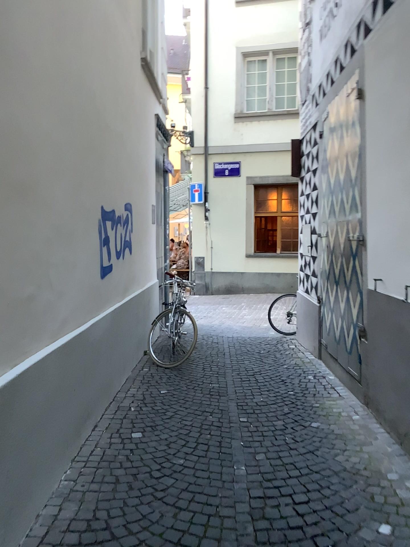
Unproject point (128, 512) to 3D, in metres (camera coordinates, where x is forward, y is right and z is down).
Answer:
(2.24, -0.38, 1.21)

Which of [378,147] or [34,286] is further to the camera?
[378,147]

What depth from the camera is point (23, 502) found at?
207 cm

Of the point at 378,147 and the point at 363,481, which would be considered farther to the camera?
the point at 378,147

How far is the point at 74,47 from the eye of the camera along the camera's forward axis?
2.91 m

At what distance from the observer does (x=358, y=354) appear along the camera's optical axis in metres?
3.75

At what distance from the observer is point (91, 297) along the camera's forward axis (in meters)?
3.36

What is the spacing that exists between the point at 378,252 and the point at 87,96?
240 cm

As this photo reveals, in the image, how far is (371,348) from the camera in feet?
11.6

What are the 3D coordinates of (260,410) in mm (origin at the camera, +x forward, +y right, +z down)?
(3715, 462, 1170)

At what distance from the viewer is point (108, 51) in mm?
3883

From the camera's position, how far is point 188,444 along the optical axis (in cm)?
306

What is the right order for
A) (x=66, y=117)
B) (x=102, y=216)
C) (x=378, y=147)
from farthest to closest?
(x=102, y=216), (x=378, y=147), (x=66, y=117)

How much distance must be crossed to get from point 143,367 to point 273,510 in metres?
2.76

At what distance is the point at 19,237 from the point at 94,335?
53.5 inches

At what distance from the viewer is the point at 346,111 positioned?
4055 mm

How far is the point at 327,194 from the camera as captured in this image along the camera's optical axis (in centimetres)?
497

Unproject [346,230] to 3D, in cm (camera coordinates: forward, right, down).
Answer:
(419, 131, -34)

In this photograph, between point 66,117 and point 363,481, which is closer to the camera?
point 363,481

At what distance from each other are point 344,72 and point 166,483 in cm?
363

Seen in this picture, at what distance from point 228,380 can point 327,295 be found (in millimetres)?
1438

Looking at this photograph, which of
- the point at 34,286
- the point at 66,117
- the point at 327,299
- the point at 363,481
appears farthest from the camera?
the point at 327,299

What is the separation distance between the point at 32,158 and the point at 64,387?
1.28m
